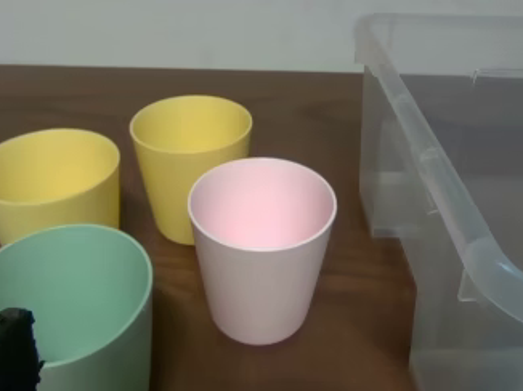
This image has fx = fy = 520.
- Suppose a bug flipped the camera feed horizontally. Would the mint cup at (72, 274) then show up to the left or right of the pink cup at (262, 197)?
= right
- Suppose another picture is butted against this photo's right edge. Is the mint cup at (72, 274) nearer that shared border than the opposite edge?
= no
